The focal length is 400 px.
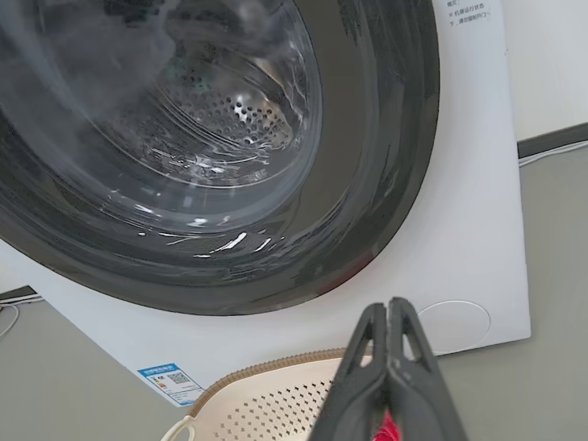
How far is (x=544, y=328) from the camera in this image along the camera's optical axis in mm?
506

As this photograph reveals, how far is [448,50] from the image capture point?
30.0cm

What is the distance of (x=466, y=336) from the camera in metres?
0.50

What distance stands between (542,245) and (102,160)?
25.89 inches

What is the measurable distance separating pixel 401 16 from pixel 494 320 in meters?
0.39

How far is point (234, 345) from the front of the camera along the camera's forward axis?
1.883 ft

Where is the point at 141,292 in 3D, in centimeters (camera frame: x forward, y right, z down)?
(48.8, -16.9, 8.3)

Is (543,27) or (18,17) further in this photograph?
(543,27)

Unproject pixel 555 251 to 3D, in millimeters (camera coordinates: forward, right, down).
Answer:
(599, 445, 53)

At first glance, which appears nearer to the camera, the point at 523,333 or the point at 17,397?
the point at 523,333

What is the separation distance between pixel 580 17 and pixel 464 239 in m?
0.54

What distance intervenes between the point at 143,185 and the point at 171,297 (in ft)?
0.42

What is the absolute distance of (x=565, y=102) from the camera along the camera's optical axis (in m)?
0.71

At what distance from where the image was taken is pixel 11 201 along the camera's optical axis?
0.45 m

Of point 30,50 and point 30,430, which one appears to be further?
point 30,430

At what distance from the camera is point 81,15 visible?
15.05 inches

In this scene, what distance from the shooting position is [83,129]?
0.44 meters

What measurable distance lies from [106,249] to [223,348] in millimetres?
212

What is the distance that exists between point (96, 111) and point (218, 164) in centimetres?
12.2

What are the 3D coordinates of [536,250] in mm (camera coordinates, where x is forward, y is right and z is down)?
(617, 420, 51)

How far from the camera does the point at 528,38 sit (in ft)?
2.16

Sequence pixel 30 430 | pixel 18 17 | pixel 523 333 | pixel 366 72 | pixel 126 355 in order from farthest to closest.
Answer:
pixel 30 430
pixel 126 355
pixel 523 333
pixel 18 17
pixel 366 72

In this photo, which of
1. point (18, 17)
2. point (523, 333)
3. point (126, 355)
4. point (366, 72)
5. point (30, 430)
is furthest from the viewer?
point (30, 430)
